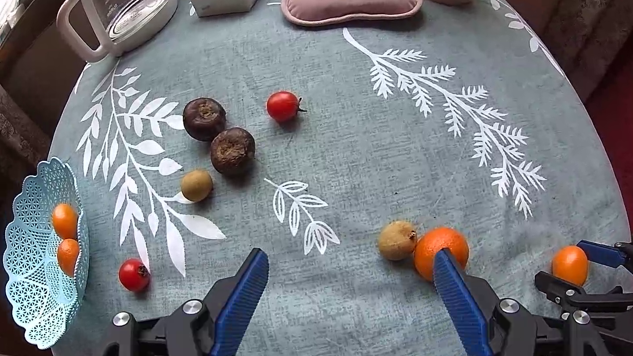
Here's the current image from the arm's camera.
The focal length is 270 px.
Trimming the picture strip by strip from its bottom, does the tomato at (281, 105) survive longer than the small orange at (438, 238)? -> Yes.
After mirroring the image horizontally, which of the two has the larger x coordinate, the tomato at (281, 105) or the tan fruit at (399, 236)? -> The tomato.
If a finger tracing straight across the picture must touch the tomato at (281, 105) before the tan fruit at (399, 236), does it start from the left or right? -> Left.
If you crop this photo a little at a time from the top edge, which of the tomato at (281, 105) or the small orange at (438, 238) gets cut off first? -> The tomato.
